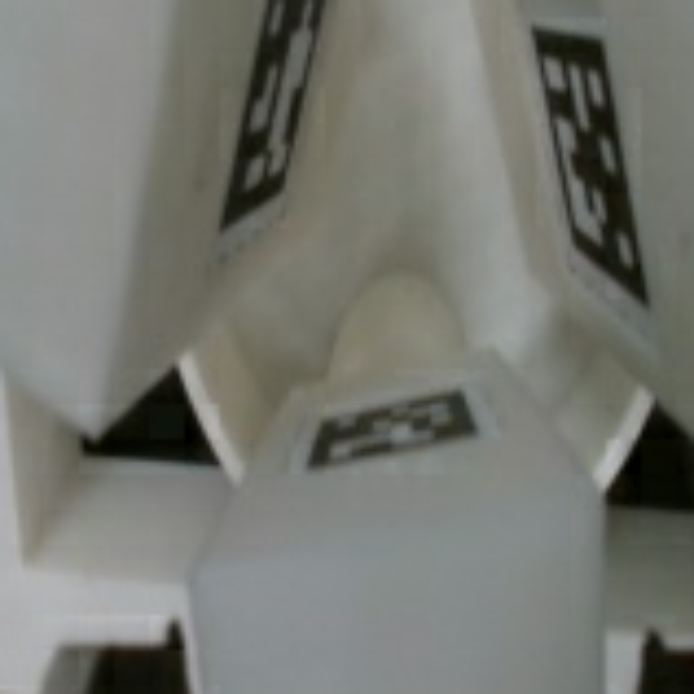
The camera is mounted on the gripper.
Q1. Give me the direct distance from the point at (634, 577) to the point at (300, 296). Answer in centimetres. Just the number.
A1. 8.0

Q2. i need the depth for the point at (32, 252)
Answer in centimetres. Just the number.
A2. 6.6

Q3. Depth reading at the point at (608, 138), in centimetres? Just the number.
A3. 8.1

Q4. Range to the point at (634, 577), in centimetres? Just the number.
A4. 15.0

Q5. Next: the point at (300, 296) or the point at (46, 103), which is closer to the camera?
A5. point at (46, 103)

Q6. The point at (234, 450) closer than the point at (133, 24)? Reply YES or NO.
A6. NO

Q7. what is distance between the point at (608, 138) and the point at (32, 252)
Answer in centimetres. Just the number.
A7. 6.3

